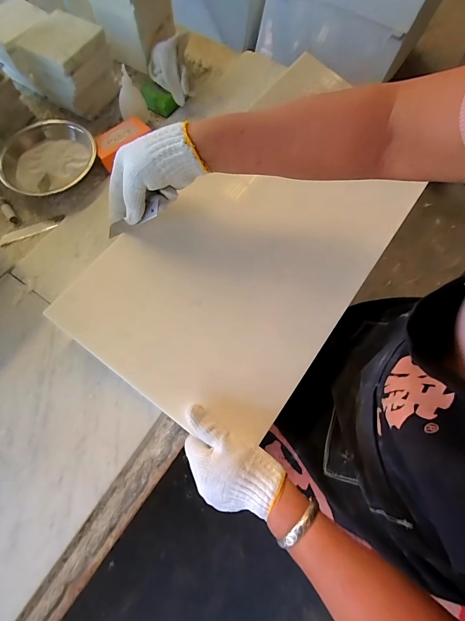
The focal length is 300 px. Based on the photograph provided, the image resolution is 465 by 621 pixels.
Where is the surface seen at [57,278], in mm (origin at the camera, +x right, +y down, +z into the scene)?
(-255, -46, 418)

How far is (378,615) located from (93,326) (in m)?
0.376

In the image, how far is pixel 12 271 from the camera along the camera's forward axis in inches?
16.45

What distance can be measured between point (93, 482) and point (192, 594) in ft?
3.637

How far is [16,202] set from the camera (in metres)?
0.467

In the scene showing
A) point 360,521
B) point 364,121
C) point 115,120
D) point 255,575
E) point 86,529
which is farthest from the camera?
point 255,575

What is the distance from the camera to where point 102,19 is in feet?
1.685

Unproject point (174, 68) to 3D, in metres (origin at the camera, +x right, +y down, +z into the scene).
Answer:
(-0.099, -0.403, 0.486)

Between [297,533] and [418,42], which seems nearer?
[297,533]

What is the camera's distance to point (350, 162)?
328 millimetres

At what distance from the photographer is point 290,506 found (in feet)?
1.022

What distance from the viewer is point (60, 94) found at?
1.607ft

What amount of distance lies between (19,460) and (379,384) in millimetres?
439

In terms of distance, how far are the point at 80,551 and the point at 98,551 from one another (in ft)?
0.064

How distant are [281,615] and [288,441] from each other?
1.085 meters

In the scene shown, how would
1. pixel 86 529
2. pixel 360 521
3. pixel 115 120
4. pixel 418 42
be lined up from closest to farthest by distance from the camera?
pixel 86 529 < pixel 360 521 < pixel 115 120 < pixel 418 42

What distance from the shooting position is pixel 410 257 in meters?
1.553

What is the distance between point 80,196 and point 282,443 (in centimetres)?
51.7

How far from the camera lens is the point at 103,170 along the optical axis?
49.3 centimetres

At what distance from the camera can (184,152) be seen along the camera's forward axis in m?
0.305

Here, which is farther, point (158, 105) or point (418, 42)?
point (418, 42)

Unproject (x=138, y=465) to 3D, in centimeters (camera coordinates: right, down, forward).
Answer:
(-11.5, 18.6, 35.8)

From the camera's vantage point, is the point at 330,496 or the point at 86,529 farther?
the point at 330,496
